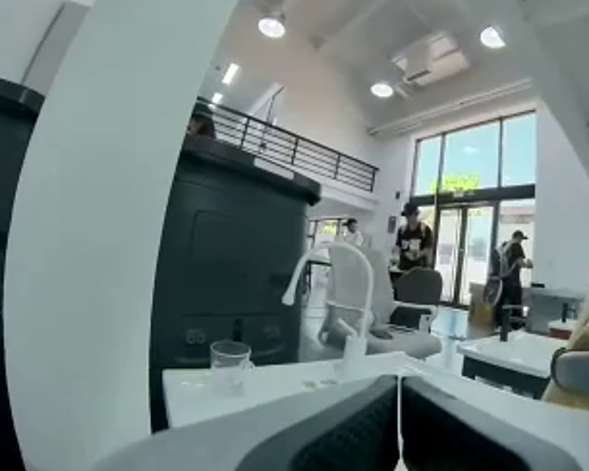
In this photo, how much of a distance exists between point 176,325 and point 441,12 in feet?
18.283

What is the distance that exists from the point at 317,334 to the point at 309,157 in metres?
5.205

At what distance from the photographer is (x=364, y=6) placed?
4200 mm

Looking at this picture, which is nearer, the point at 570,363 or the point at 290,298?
the point at 570,363

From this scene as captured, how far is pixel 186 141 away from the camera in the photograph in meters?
0.696

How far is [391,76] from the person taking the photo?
5.719m

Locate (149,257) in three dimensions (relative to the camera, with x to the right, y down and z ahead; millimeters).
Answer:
(-213, 31, 437)

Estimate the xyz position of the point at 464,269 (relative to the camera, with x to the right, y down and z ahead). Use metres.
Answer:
(3.352, 0.702, 5.124)

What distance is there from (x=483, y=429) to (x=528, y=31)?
87.29 inches

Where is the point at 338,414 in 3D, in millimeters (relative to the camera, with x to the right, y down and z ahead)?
(10, 52, 78)

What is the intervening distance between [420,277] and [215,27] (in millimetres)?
2392

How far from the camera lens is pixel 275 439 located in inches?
2.71

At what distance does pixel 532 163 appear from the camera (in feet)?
13.536

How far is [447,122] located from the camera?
18.419 feet

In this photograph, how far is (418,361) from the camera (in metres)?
0.838

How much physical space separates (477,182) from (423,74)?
2.464 metres

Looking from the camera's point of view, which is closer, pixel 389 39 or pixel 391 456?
pixel 391 456

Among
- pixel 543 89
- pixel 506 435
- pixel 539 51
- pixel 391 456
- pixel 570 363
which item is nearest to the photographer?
pixel 506 435

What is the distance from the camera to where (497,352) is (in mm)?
1007

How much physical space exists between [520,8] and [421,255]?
8.509 ft

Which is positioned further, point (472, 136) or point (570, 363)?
point (472, 136)

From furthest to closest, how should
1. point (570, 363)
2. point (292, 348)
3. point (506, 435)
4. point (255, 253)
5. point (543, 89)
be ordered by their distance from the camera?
point (543, 89) > point (292, 348) > point (255, 253) > point (570, 363) > point (506, 435)

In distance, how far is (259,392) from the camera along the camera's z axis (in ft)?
1.986
